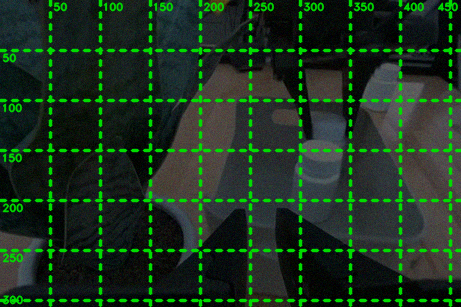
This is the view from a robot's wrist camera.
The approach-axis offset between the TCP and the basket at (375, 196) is 13.0 cm.
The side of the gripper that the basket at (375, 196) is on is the right.
